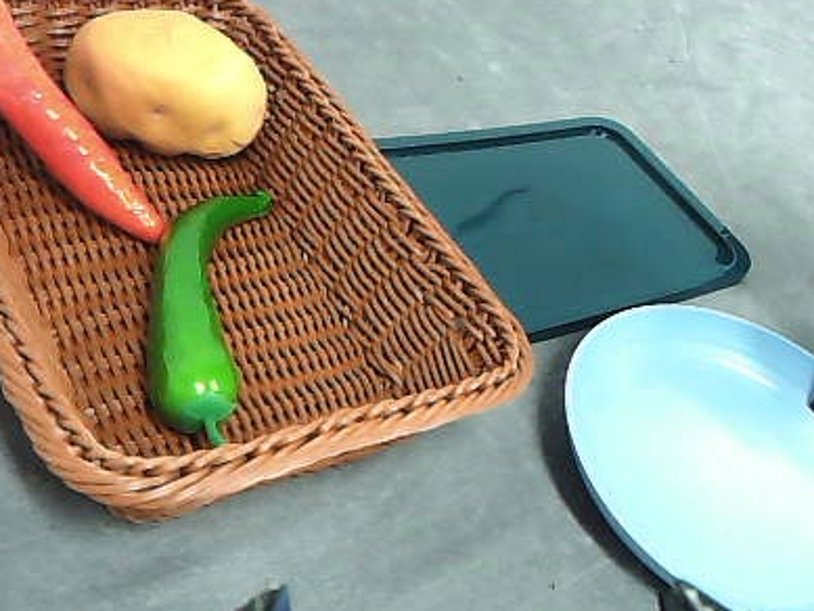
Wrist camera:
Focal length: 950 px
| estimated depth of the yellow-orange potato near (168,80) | 16.9 in. |
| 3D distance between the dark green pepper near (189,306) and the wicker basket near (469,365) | 4.5 in. |
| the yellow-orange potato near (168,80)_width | 2.5 in. |
